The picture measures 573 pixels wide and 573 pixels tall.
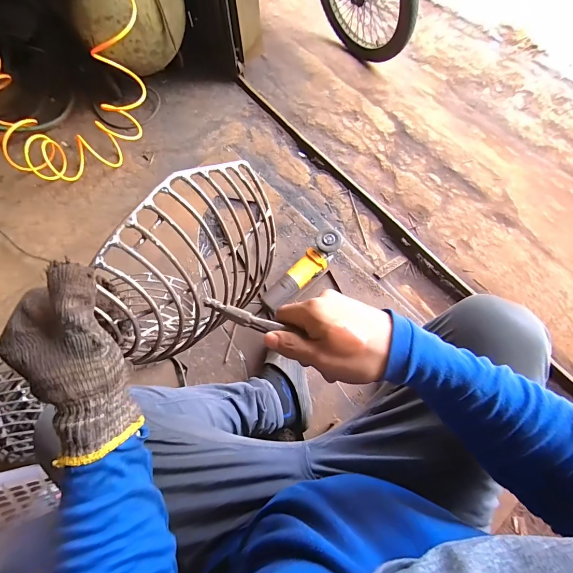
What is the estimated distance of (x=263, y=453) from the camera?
1.508ft

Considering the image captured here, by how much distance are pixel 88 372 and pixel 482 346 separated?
43.4cm

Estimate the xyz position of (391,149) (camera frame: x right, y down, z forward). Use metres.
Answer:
(0.364, -0.476, 1.111)

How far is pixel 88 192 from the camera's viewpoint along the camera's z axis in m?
1.05

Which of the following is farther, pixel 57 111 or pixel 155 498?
pixel 57 111

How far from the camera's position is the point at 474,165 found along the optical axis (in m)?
1.11

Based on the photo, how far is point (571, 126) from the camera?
1223 mm

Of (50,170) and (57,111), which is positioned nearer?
(50,170)

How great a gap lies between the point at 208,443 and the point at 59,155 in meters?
1.11

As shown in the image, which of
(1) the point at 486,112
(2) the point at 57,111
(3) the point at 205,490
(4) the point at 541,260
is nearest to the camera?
(3) the point at 205,490

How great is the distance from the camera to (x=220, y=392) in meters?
0.65

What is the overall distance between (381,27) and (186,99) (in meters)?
0.76

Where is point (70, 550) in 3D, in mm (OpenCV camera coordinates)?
(-176, 215, 261)

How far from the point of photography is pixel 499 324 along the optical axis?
1.332 ft

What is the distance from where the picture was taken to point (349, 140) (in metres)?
1.12

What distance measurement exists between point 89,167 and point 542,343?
1.29 m

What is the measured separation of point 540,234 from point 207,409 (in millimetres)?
1097

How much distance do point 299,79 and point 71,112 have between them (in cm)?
83.9

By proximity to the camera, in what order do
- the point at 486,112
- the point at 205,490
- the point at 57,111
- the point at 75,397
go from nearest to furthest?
the point at 75,397
the point at 205,490
the point at 57,111
the point at 486,112

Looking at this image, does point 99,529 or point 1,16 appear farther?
point 1,16

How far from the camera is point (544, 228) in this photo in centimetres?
101.4

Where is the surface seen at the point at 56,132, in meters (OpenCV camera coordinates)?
(-0.804, -0.537, 1.119)

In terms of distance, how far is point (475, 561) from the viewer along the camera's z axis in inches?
7.05
